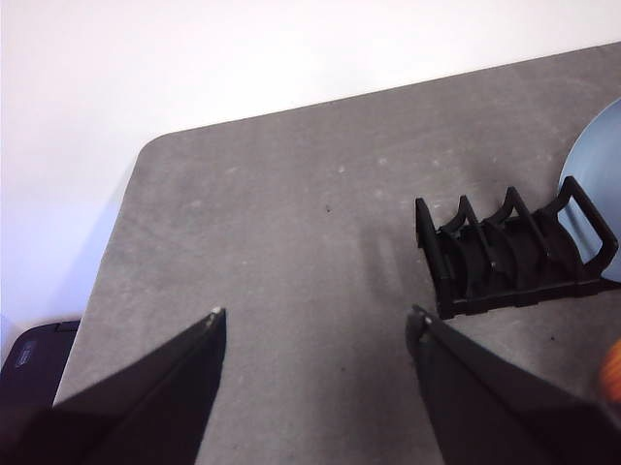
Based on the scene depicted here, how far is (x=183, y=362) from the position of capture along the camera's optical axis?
97 mm

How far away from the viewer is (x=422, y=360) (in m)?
0.12

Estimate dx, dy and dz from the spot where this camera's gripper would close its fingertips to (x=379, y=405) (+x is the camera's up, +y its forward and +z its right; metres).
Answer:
(-0.148, 0.315, 0.063)

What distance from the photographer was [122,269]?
0.65 metres

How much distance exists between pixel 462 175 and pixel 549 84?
0.878 feet

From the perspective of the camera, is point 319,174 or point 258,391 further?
point 319,174

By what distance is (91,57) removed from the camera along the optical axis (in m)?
0.75

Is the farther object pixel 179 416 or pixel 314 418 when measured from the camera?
pixel 314 418

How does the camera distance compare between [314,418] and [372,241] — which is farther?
[372,241]

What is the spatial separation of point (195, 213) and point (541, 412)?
0.67 m

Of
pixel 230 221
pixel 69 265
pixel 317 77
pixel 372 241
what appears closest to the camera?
pixel 372 241

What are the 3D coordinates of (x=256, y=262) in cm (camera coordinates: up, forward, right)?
(-4.0, 60.7, -8.5)

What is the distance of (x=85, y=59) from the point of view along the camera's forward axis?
755 mm

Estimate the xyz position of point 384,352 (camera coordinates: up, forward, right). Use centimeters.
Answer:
(-13.1, 48.5, 7.3)

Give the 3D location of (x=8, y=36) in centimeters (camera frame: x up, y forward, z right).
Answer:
(32.1, 71.3, -50.4)

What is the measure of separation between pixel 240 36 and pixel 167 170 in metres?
0.27

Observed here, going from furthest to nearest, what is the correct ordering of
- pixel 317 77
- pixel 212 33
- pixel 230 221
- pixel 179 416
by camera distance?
1. pixel 317 77
2. pixel 212 33
3. pixel 230 221
4. pixel 179 416

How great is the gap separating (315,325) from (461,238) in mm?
207

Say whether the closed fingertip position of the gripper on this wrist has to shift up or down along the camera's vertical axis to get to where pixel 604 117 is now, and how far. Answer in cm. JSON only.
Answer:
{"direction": "up", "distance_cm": 15.7}

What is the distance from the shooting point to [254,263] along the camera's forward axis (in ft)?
1.99

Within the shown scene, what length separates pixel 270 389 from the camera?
48.1cm

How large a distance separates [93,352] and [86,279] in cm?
69.2

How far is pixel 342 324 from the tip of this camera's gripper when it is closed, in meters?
0.40

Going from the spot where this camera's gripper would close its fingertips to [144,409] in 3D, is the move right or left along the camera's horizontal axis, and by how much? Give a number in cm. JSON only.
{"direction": "left", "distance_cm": 3.2}

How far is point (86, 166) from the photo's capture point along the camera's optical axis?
0.91 metres

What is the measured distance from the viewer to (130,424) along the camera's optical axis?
3.03 inches

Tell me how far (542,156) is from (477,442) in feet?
2.11
